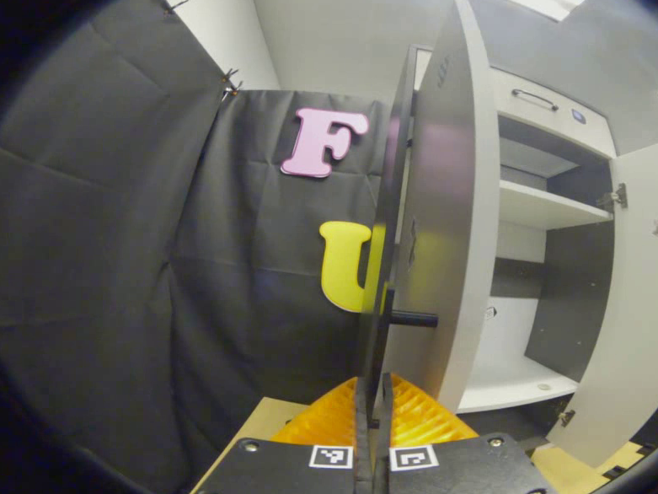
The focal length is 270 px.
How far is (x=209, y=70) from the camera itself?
2.429 feet

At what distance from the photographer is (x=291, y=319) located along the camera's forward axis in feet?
2.656

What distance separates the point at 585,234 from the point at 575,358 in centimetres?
35.9

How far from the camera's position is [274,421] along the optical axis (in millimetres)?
711

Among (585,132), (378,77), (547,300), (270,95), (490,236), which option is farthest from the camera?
(378,77)

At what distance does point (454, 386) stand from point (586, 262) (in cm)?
62.3

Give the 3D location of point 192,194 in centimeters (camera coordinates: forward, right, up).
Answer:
(82.5, -47.5, 19.8)

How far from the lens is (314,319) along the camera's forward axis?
805 millimetres

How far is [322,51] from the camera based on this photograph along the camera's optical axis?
1483 millimetres

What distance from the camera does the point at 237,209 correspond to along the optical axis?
83.5cm

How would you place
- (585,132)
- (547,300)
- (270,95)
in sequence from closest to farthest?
1. (585,132)
2. (547,300)
3. (270,95)

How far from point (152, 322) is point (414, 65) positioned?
0.979 metres

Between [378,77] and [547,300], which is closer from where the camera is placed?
[547,300]

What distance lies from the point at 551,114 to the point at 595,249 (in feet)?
1.251

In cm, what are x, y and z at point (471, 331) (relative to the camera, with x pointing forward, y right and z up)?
(12.2, 7.4, -5.2)

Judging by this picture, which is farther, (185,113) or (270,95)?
(270,95)

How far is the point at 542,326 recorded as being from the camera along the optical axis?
0.529 metres

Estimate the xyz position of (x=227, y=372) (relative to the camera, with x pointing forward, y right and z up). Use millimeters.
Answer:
(788, -364, -480)

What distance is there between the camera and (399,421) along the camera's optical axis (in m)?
0.087

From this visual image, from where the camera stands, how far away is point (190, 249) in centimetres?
80.7

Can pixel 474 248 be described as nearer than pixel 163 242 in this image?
Yes

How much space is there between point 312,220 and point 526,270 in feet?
2.131

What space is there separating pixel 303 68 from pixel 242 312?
6.730 feet
